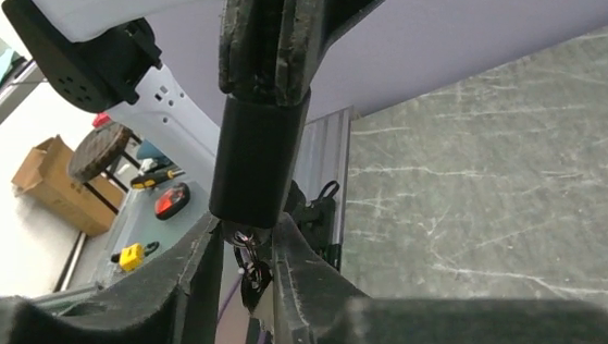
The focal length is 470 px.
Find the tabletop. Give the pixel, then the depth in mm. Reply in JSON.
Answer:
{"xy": [557, 151], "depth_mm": 560}

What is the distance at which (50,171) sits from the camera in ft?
8.539

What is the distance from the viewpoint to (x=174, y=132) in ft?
1.547

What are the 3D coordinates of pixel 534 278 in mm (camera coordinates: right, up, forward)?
(224, -103, 482)

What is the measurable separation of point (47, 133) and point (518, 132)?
2.981m

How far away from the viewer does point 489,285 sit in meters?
0.501

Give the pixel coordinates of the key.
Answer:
[248, 238]

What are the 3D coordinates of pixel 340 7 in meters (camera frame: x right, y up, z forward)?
(0.010, 0.044, 0.127)

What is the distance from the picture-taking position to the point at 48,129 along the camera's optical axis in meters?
2.903

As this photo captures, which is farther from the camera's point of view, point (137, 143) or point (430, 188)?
point (137, 143)

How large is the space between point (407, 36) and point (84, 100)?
1.580 ft

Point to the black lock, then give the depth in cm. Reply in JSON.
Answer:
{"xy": [257, 162], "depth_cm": 10.6}

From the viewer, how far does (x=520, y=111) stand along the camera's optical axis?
626 millimetres

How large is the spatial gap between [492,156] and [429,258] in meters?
0.156

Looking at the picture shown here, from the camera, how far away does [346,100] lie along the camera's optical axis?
821mm

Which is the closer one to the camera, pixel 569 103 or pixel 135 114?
pixel 135 114

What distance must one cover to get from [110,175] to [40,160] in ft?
2.699

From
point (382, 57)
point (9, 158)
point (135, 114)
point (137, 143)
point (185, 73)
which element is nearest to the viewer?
point (135, 114)

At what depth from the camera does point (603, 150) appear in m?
0.531

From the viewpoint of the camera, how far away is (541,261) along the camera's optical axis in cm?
48.9
